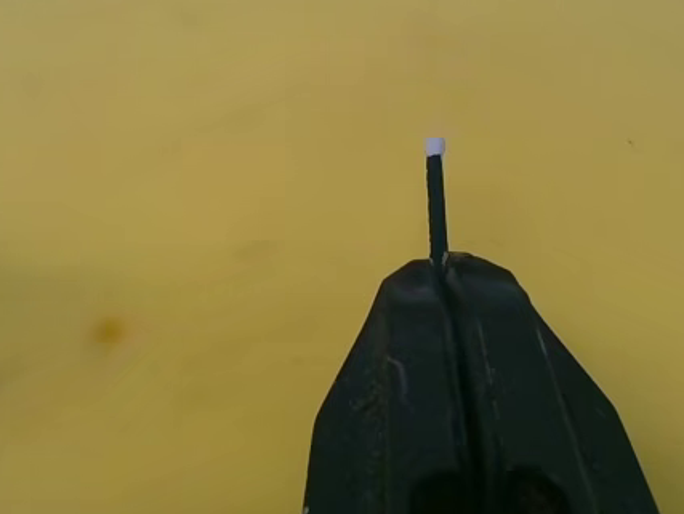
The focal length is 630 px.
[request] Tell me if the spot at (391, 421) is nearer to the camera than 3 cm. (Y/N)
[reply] N
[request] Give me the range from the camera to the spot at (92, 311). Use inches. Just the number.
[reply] 5.4
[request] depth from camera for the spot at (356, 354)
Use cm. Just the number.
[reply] 7.4
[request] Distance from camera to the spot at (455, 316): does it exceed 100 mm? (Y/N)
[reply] N
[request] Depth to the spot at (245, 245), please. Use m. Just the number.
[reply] 0.144
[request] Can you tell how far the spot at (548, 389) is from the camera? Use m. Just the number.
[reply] 0.065
